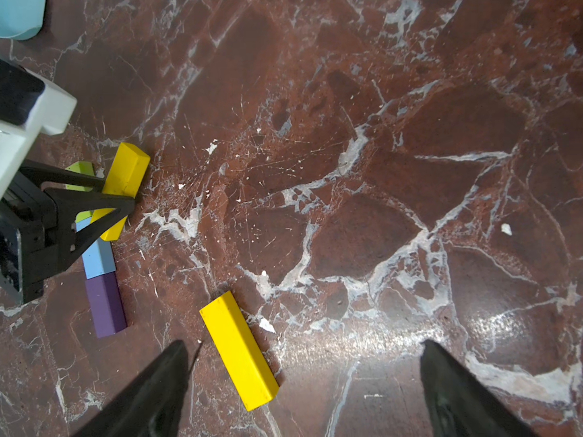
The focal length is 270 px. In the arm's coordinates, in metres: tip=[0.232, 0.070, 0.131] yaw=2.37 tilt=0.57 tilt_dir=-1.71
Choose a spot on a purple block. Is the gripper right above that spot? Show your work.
Purple block: pixel (108, 315)
Spot straight below the gripper: (361, 263)
Gap right in the picture ≈ -0.263 m
Gap up in the picture ≈ -0.073 m
Picture right, in the arm's axes = (cos(yaw), sin(yaw)) = (cos(2.37), sin(2.37)) = (-0.717, 0.697)
Picture up, in the arm's axes = (-sin(yaw), cos(yaw)) = (-0.697, -0.717)
Move = gap right × picture right + gap up × picture up = -0.263 × (-0.717, 0.697) + (-0.073) × (-0.697, -0.717) = (0.239, -0.131) m
New position = tip + move = (0.232, 0.070) + (0.239, -0.131) = (0.471, -0.061) m
Length of the move = √(0.239² + (-0.131)²) = 0.273 m
Lined up (within 0.02 m)? 0.273 ≥ 0.02, so no
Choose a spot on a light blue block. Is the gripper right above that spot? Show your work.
Light blue block: pixel (98, 256)
Spot straight below the gripper: (361, 263)
Gap right in the picture ≈ -0.277 m
Gap up in the picture ≈ -0.016 m, ignoring height (the point only appears above the landing spot because of the viewpoint)
Picture right, in the arm's axes = (cos(yaw), sin(yaw)) = (cos(2.37), sin(2.37)) = (-0.717, 0.697)
Picture up, in the arm's axes = (-sin(yaw), cos(yaw)) = (-0.697, -0.717)
Move = gap right × picture right + gap up × picture up = -0.277 × (-0.717, 0.697) + (-0.016) × (-0.697, -0.717) = (0.210, -0.182) m
New position = tip + move = (0.232, 0.070) + (0.210, -0.182) = (0.442, -0.112) m
Length of the move = √(0.210² + (-0.182)²) = 0.278 m
Lined up (within 0.02 m)? 0.278 ≥ 0.02, so no
